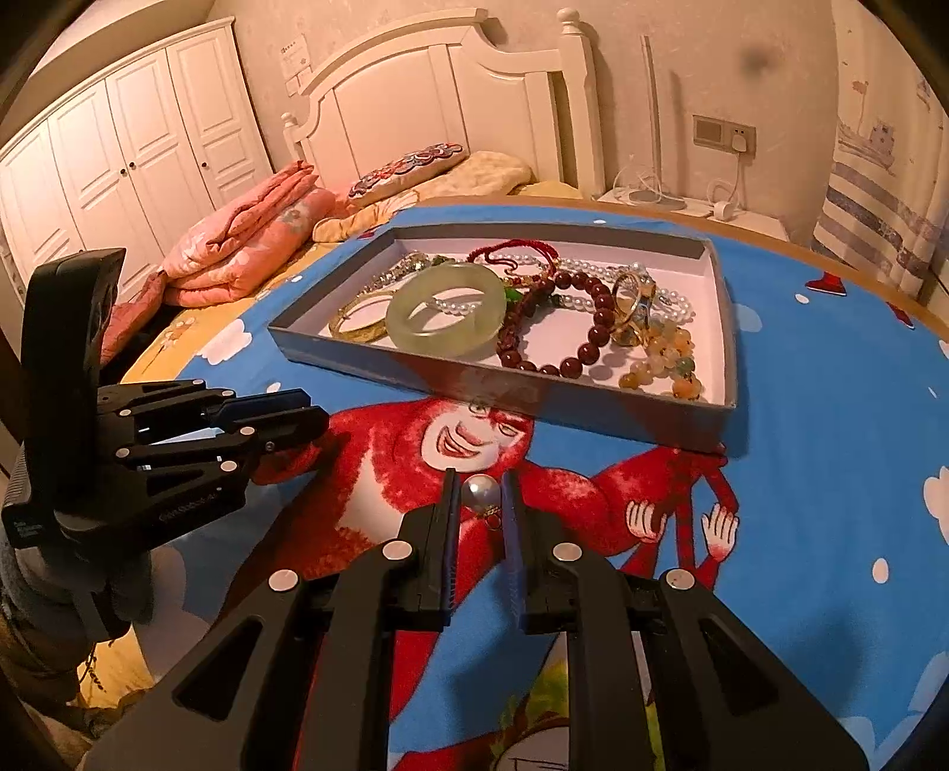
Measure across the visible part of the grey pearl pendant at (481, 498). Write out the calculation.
Physical size ≈ 1.3 cm
Edges: (481, 474), (481, 513)
Size in the image = 513 - 474 = 39 px
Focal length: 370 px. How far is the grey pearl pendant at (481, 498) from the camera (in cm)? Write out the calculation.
Distance = focal length · physical size / size in the image = 370 · 1.3 / 39 = 12.3 cm
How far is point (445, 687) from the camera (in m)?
0.097
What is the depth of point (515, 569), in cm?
7.7
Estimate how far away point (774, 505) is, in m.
0.113
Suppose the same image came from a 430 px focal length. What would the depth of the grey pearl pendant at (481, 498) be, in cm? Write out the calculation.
Distance = focal length · physical size / size in the image = 430 · 1.3 / 39 = 14.3 cm
